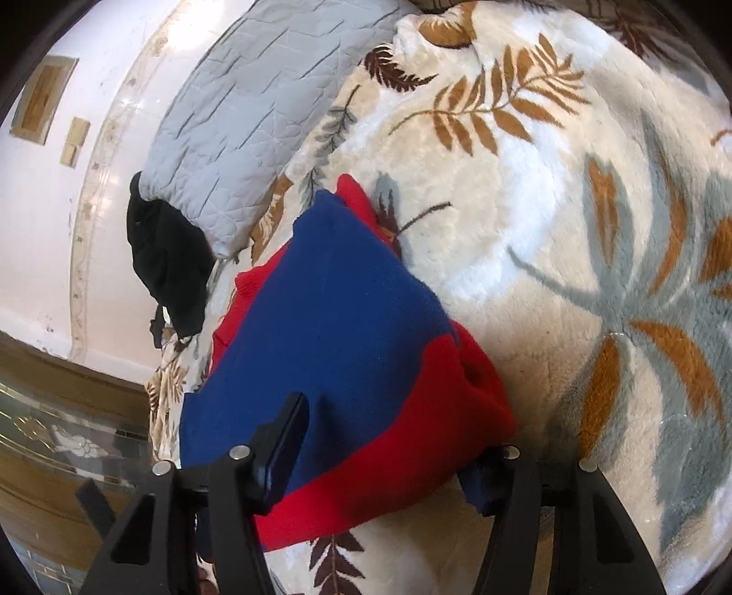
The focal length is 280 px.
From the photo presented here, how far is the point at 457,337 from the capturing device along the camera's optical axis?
103mm

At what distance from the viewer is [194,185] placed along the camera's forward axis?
36.8cm

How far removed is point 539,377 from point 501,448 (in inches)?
1.25

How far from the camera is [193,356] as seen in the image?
20.25 inches

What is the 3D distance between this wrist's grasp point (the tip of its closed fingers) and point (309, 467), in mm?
57

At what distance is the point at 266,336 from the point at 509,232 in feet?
0.62

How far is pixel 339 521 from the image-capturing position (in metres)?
0.12

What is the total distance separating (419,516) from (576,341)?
0.10 m

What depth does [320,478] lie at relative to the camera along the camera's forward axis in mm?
131

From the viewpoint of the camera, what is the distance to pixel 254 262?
37.3 centimetres

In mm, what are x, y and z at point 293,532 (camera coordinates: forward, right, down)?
(133, -47, 129)

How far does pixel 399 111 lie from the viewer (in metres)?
0.19

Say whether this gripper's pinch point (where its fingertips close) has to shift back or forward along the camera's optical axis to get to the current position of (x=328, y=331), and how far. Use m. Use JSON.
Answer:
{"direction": "forward", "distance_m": 0.025}

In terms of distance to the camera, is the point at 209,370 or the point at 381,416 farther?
the point at 209,370

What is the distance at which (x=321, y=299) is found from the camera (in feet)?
0.55

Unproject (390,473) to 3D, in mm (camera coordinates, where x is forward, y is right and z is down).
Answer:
(104, 8, 62)

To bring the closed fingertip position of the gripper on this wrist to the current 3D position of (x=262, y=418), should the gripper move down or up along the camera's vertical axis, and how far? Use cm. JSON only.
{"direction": "down", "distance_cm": 3.4}

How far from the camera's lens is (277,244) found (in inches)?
13.19

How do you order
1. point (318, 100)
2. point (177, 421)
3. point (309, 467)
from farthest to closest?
1. point (177, 421)
2. point (318, 100)
3. point (309, 467)

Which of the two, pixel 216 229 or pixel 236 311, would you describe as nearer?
pixel 236 311

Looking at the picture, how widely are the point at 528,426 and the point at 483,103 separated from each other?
0.21 meters

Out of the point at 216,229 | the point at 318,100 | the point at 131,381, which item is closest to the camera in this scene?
the point at 318,100

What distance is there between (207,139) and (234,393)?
0.41m

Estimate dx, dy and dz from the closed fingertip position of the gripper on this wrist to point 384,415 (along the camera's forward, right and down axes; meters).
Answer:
(-0.015, 0.005, 0.003)

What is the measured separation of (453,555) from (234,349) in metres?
0.27

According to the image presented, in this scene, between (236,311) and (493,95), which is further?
(236,311)

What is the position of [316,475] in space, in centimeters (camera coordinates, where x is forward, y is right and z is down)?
(13.4, -2.9, 8.2)
